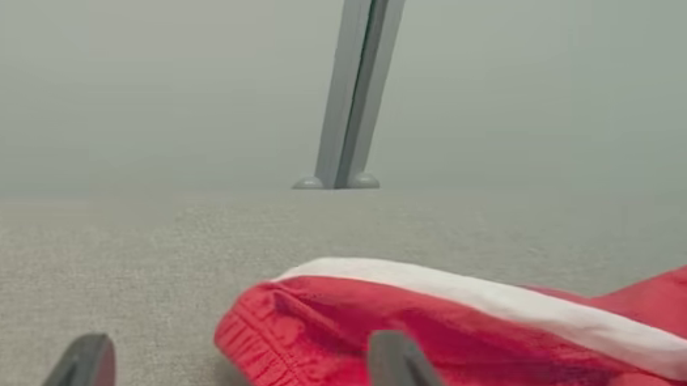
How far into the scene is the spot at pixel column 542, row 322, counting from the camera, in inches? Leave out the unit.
9.4
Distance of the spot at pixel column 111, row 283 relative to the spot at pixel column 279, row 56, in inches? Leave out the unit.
17.1
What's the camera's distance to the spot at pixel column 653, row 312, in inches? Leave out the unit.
11.2
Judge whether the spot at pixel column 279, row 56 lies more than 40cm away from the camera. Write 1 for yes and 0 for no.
1
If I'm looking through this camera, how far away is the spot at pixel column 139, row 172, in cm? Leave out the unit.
68.1
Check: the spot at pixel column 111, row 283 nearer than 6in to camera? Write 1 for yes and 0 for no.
0
